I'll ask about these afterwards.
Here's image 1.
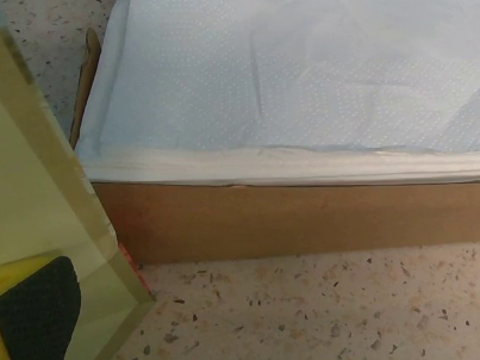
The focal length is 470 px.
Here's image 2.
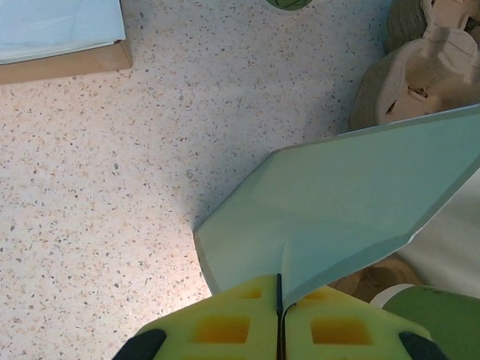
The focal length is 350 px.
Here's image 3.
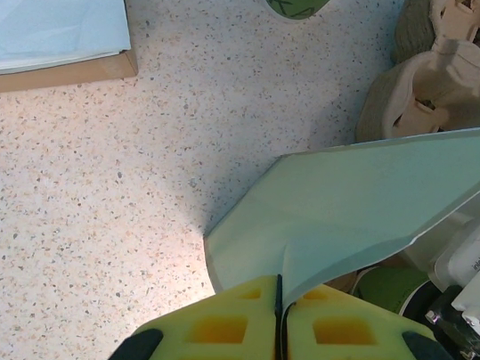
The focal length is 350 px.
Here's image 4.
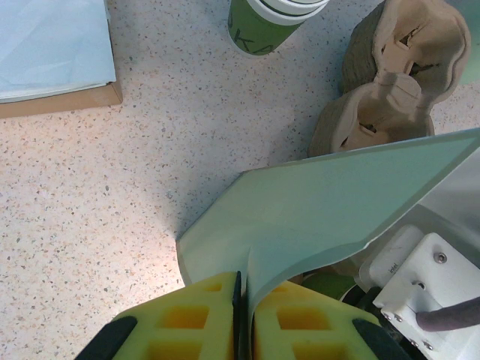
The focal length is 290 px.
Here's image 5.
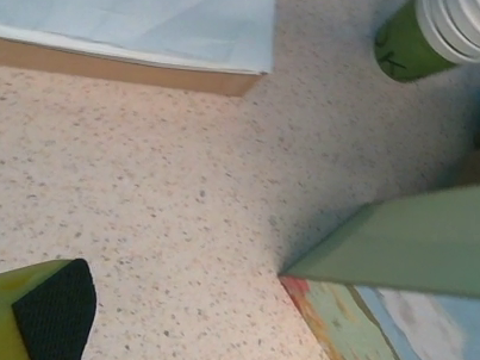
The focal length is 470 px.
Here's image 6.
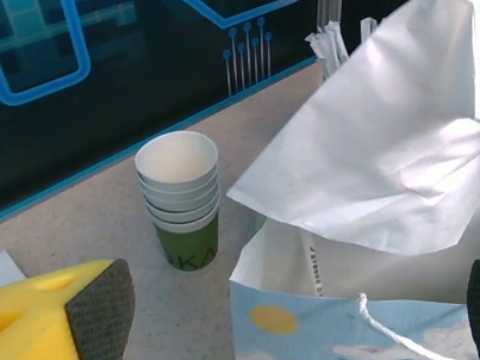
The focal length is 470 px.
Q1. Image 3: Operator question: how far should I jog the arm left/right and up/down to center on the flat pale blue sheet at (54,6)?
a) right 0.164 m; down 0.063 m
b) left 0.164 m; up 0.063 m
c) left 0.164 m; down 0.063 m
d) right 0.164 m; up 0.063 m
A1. b

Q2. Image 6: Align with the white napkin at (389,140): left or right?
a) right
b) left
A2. a

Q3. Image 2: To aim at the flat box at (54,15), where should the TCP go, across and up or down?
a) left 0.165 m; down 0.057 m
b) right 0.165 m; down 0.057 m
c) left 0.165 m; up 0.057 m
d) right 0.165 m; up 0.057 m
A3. c

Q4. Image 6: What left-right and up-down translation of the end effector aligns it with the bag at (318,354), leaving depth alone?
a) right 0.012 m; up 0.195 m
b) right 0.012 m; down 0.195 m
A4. b

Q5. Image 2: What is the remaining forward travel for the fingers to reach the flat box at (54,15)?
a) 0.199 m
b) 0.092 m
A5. a

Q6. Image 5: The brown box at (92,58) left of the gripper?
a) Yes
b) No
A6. a

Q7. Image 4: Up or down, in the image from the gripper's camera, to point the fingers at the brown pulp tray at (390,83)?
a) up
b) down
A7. a

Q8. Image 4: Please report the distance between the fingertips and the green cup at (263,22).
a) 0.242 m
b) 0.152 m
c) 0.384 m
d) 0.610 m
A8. a

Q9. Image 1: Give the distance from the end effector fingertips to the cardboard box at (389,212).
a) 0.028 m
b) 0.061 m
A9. b

